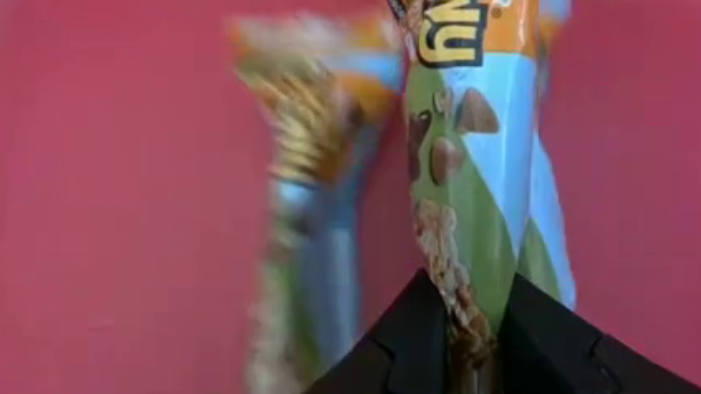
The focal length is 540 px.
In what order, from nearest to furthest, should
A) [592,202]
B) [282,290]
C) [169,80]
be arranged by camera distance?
[282,290] → [592,202] → [169,80]

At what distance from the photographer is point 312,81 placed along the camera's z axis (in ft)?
0.462

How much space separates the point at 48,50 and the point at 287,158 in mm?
101

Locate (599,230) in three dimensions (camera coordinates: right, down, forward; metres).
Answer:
(0.073, 0.010, 0.151)

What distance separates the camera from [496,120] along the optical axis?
78mm

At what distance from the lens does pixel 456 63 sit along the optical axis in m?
0.080

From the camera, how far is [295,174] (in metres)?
0.135

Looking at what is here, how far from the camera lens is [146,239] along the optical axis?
16.6cm

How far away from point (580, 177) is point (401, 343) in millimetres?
107

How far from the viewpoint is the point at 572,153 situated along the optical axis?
6.16 inches

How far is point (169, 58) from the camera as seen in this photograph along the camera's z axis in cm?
17.8

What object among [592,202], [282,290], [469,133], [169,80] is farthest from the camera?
[169,80]

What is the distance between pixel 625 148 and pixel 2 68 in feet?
0.635

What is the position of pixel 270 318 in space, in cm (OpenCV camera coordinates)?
(-1.8, 2.9, 13.0)

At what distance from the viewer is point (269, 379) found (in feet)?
0.433

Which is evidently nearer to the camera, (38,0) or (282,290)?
(282,290)

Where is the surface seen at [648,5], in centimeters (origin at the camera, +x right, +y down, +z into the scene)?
(9.5, -6.1, 15.9)

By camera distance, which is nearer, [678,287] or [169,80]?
[678,287]

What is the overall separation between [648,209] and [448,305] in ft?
0.342

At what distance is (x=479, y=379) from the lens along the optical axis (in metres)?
0.077

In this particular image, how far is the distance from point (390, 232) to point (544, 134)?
0.184ft

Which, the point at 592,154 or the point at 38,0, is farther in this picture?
the point at 38,0

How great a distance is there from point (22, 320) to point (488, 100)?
152 millimetres
